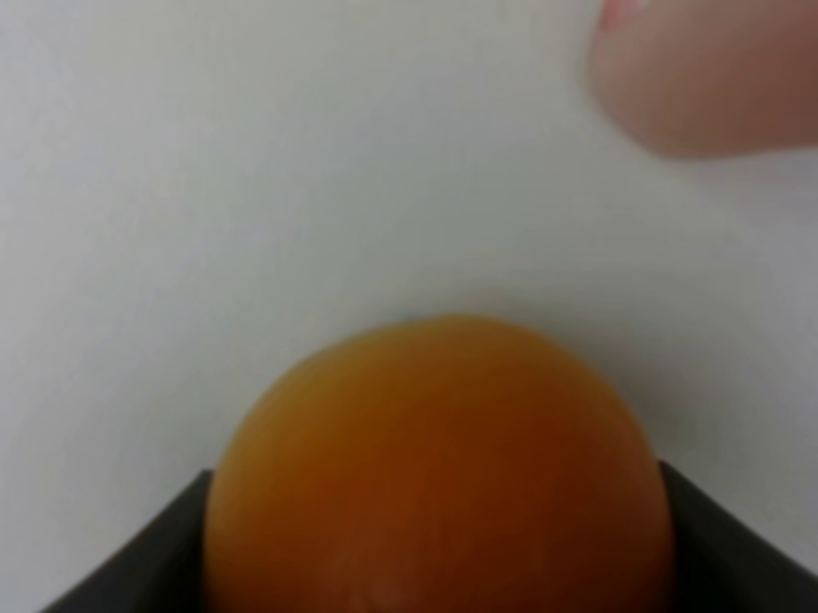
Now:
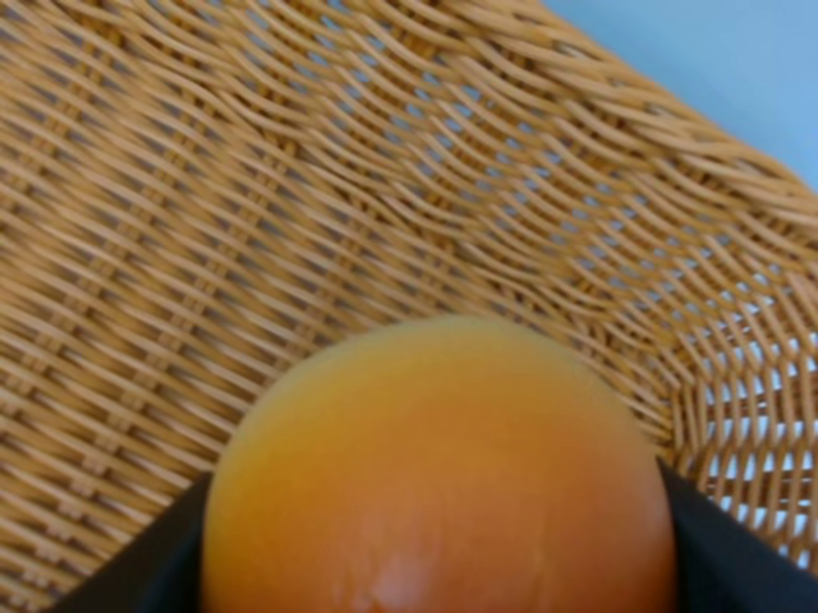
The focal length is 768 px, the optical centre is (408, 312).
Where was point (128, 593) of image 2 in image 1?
on the gripper
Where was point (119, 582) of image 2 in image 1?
on the gripper
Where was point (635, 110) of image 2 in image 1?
out of view
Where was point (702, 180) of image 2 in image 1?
out of view
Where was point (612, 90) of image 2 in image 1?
out of view
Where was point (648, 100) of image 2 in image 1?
out of view
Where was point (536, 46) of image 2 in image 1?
out of view
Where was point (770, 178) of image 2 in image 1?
out of view
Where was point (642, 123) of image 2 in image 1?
out of view
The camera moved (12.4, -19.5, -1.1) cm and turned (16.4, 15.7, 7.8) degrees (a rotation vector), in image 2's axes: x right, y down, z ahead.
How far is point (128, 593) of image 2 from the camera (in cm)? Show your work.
Match in image 1: it moves with the camera, so can't triangulate
Estimated depth ≈ 9.9 cm
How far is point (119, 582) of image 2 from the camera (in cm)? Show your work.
Match in image 1: it moves with the camera, so can't triangulate
Estimated depth ≈ 10.1 cm
